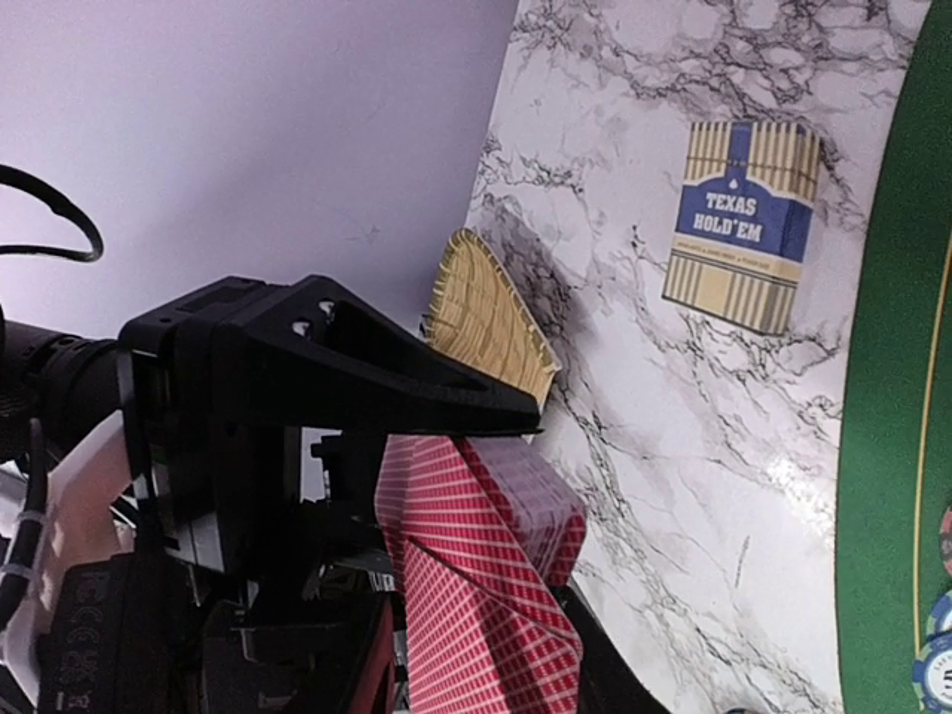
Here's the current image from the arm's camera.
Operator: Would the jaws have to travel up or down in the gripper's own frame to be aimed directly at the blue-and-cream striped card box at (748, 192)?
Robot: up
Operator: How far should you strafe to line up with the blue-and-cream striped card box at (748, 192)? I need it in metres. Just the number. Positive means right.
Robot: 0.121
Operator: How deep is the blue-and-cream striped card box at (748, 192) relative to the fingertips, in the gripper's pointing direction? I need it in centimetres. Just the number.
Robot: 13.7
